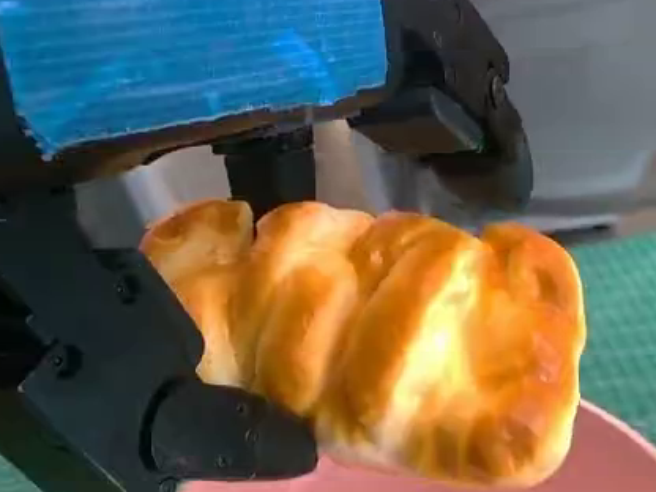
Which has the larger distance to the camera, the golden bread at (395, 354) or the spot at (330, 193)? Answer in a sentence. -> As for the golden bread at (395, 354) and the spot at (330, 193), the farther away is the spot at (330, 193).
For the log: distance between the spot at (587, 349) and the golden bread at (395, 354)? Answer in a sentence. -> The Euclidean distance from the spot at (587, 349) to the golden bread at (395, 354) measures 31.6 centimetres.
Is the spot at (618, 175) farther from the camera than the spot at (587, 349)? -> yes
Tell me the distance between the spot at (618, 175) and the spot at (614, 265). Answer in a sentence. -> The 3D distance between the spot at (618, 175) and the spot at (614, 265) comes to 59.3 centimetres.
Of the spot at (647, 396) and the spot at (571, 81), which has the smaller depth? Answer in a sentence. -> Comparing the spot at (647, 396) with the spot at (571, 81), the nearer to the camera is the spot at (647, 396).
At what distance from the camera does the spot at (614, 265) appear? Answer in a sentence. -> Measured from the camera, the spot at (614, 265) is 43.3 centimetres away.
